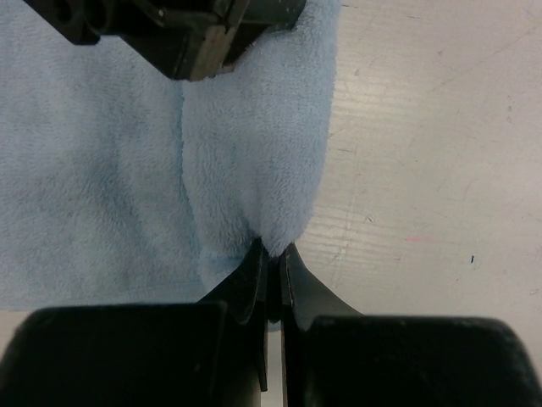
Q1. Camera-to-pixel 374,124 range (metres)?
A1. 0.157 m.

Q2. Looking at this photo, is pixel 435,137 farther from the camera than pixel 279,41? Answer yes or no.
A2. Yes.

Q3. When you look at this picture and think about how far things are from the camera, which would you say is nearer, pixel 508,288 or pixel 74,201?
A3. Pixel 74,201.

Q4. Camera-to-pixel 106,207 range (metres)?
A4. 0.151 m.

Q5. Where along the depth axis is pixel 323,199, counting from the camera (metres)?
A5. 0.162 m.

